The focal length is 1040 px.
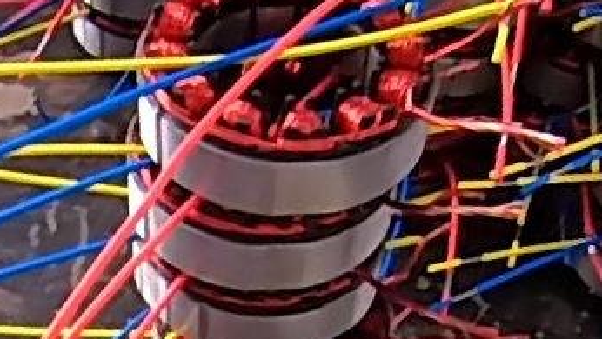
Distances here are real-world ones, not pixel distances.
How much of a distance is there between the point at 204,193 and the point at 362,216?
48 millimetres

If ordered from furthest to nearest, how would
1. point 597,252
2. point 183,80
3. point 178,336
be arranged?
point 597,252
point 178,336
point 183,80

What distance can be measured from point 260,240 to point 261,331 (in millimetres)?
49

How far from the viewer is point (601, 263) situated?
18.81 inches

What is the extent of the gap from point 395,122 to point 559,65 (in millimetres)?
270

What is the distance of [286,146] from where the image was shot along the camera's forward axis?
0.280 m

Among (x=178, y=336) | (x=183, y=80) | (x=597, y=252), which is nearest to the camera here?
(x=183, y=80)

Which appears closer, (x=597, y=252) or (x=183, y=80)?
(x=183, y=80)

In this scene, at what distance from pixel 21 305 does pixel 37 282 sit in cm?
1.5

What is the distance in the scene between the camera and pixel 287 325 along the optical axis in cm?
34.2

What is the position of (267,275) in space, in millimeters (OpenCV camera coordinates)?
(-10, 32, 314)

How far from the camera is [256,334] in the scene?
34.3 centimetres

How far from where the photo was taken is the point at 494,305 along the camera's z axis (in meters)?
0.499

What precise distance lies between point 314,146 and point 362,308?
0.099 metres

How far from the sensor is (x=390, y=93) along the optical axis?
296 mm

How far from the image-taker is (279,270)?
0.313 metres

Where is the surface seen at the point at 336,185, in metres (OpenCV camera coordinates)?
(0.010, 0.004, 0.296)

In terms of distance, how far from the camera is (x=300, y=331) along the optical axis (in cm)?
34.4

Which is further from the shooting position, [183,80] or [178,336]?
[178,336]

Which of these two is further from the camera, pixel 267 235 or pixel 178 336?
pixel 178 336

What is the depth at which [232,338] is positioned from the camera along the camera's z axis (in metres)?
0.345

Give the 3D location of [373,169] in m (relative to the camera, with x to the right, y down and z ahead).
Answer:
(0.021, 0.000, 0.300)

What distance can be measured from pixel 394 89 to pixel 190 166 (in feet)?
0.206
